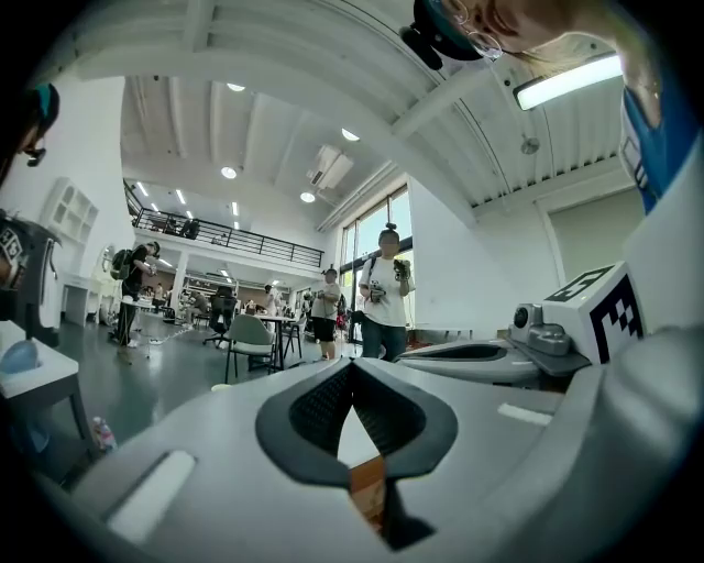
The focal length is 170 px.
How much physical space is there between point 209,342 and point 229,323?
68.4 cm

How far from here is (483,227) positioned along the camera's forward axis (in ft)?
6.82

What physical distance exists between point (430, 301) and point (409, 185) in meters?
2.76

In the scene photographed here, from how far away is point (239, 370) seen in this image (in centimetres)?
174.7

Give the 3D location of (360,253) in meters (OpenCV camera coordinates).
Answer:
(0.363, -0.778, 5.377)

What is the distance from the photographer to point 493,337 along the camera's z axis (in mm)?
1761

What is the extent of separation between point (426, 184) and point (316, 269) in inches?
217.12

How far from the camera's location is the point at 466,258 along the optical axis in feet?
7.46

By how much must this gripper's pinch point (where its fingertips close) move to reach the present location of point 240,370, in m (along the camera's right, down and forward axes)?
(-1.426, 1.163, 1.654)

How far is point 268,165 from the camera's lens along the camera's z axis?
4902 millimetres

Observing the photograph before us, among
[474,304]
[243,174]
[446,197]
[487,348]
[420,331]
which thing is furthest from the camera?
[243,174]

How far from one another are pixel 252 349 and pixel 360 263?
13.523 feet

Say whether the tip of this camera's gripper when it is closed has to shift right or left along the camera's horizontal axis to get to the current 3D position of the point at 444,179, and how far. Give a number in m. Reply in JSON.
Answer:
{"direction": "right", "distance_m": 1.136}

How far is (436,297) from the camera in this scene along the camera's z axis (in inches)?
103.56

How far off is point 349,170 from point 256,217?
382.1 cm

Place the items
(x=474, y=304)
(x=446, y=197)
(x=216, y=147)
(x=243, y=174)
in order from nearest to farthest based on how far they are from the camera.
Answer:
(x=446, y=197)
(x=474, y=304)
(x=216, y=147)
(x=243, y=174)

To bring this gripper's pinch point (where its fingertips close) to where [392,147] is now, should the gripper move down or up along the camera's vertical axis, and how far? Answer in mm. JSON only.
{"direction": "up", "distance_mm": 1224}

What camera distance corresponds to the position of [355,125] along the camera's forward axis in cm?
107.3

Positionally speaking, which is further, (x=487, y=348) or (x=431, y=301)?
(x=431, y=301)

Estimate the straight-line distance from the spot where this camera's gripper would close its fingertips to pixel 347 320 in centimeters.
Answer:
487.9

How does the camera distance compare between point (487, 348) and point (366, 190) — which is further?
point (366, 190)

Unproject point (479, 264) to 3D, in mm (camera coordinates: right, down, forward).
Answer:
(1947, -189, 2108)

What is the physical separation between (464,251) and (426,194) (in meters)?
1.57

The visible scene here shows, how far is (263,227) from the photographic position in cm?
584.0

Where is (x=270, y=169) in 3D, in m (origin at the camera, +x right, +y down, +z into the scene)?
(-2.880, -3.917, 5.084)

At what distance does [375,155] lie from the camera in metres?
4.21

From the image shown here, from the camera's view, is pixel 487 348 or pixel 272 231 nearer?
pixel 487 348
